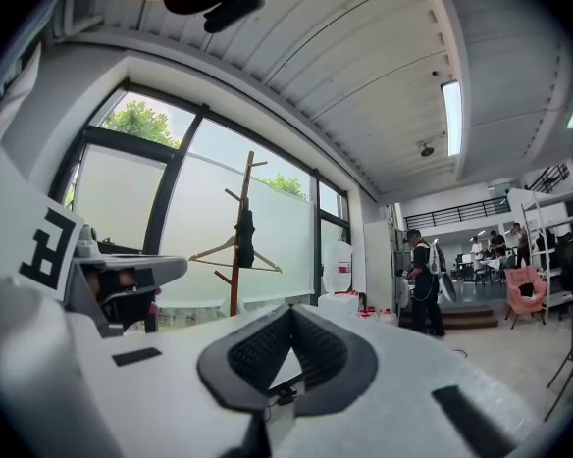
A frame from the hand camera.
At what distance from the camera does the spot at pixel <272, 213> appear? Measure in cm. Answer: 158.5 cm
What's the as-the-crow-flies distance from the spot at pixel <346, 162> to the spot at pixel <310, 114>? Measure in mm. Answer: 931 mm
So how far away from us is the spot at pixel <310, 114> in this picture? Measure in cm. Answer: 154.4 cm
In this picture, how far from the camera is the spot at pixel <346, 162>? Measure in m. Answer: 2.101 m
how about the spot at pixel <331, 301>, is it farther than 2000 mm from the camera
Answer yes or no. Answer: no
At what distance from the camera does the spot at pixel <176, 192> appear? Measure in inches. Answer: 40.2 in
